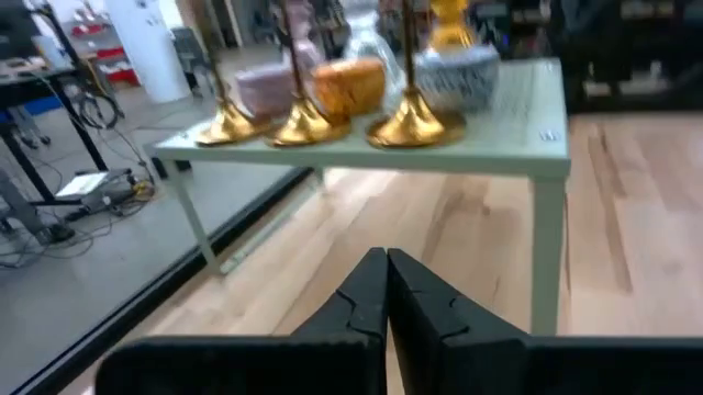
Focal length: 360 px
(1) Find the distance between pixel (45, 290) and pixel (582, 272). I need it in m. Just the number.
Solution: 2.692
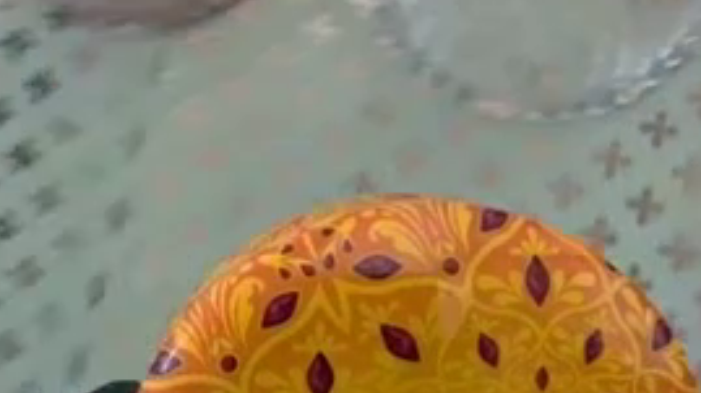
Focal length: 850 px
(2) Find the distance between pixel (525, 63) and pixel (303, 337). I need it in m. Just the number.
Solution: 0.114
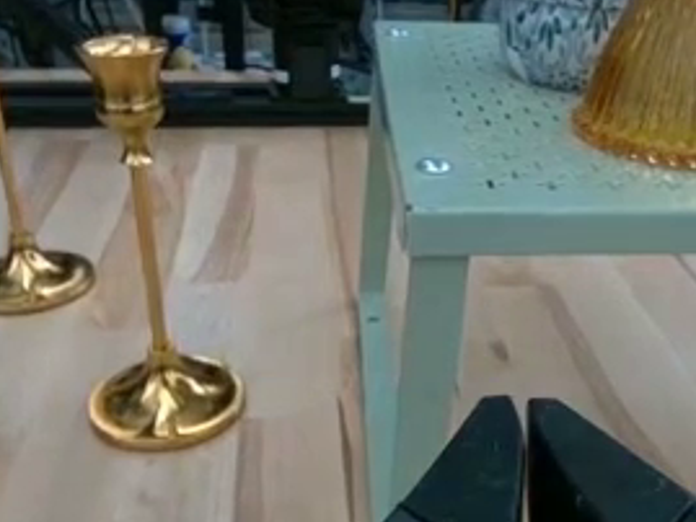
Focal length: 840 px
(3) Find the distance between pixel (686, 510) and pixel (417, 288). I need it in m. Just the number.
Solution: 0.142
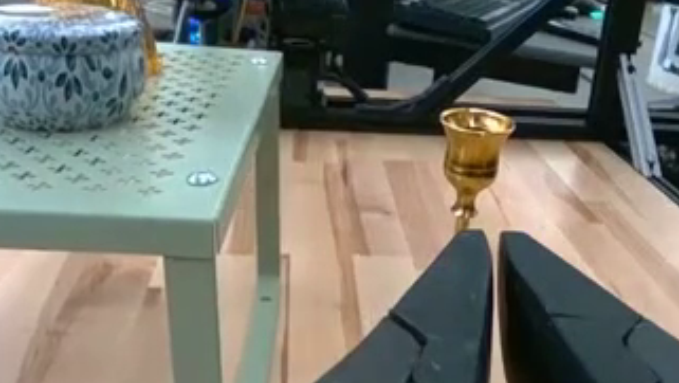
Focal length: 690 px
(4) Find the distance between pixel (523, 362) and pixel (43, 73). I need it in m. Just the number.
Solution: 0.223
